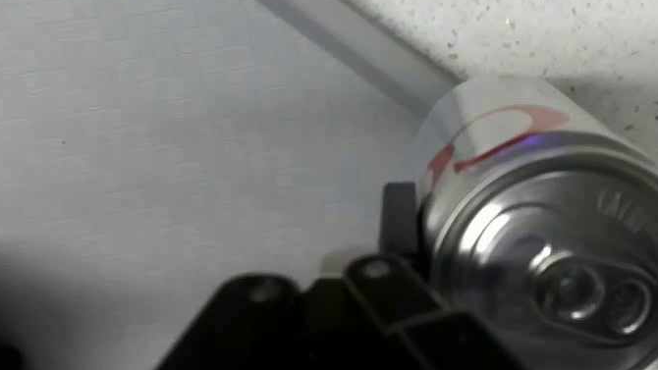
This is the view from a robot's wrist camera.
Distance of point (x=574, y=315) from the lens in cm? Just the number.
13.8

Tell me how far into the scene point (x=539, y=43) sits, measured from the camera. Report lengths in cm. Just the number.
25.7

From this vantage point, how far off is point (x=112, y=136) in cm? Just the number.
27.8

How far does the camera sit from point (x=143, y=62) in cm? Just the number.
26.7

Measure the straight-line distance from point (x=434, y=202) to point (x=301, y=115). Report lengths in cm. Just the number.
13.2

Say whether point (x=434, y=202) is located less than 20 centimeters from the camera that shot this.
Yep.

